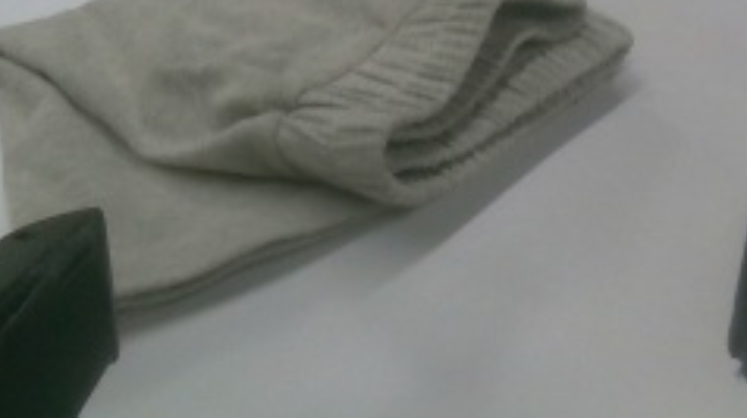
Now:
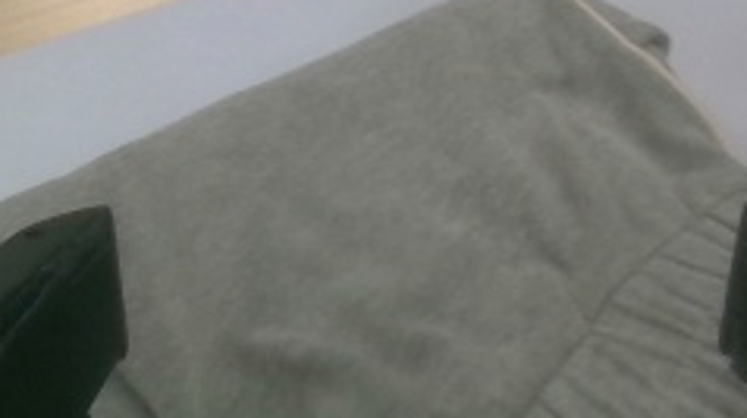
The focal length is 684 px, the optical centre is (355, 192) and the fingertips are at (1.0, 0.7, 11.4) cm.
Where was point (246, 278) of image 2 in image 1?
[167, 48]
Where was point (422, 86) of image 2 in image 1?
out of view
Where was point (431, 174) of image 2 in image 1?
out of view
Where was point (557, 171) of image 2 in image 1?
out of view
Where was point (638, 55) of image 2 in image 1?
out of view
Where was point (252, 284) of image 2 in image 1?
[172, 50]
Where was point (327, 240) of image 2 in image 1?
[225, 29]
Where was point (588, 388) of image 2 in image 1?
[383, 60]
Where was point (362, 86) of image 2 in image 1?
out of view
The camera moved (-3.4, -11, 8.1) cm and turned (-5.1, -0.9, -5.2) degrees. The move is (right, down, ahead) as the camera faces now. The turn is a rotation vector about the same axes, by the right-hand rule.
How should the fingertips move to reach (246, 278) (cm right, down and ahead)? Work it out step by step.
Match in image 1: (167, 48)
Lens distortion: small
Corrected for the turn = (167, 48) rotated by (5.1, 0.9, 5.2) degrees = (191, -33)
Parallax in y = -33 - 278 = -311 px
Pixels from centre = -33 - 192 = -225 px
Depth = (focal length * move down - pixels from centre * move ahead) / parallax = (684 * (-11) - (-225) * 8.1) / (-311) = (-7524 - (-1822.5)) / (-311) = -5701.5 / (-311) = 18.3 cm
Right of the camera = (x - centre x) * depth / focal length = (246 - 355) * 18.3 / 684 = -2.9 cm
Down from the camera = (y - centre y) * depth / focal length = (278 - 192) * 18.3 / 684 = 2.3 cm
Offset = (right, down, depth) - fingertips = (-2.9, 2.3, 18.3) - (1.0, 0.7, 11.4) = (-3.9, 1.6, 6.9) cm
Between the fingers? no
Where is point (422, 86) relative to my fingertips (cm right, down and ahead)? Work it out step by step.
Match in image 1: out of view, so can't triangulate
Depth ~ 23.6 cm
Right of the camera = (x - centre x) * depth / focal length = (422 - 355) * 23.6 / 684 = 2.3 cm
Down from the camera = (y - centre y) * depth / focal length = (86 - 192) * 23.6 / 684 = -3.7 cm
Offset = (right, down, depth) - fingertips = (2.3, -3.7, 23.6) - (1.0, 0.7, 11.4) = (1.3, -4.4, 12.2) cm
Between the fingers? no
